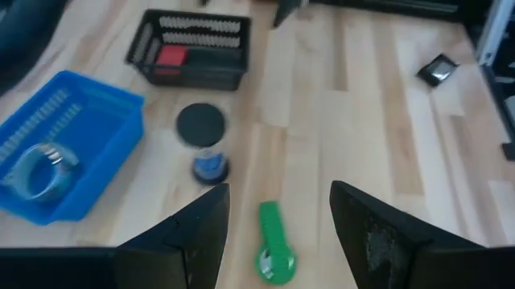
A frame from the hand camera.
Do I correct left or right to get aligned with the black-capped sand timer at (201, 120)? That's left.
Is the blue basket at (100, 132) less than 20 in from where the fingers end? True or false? true
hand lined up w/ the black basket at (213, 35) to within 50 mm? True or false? false
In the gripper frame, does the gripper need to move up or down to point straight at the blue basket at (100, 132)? Move the gripper down.
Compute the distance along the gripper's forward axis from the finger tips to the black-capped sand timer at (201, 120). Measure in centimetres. About 13.0 cm.
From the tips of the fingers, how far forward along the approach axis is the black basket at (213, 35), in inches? That'd be 13.2 in.
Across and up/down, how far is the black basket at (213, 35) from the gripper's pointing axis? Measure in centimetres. You'd move 8.1 cm left and 8.0 cm up.
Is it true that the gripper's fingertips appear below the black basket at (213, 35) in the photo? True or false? True.
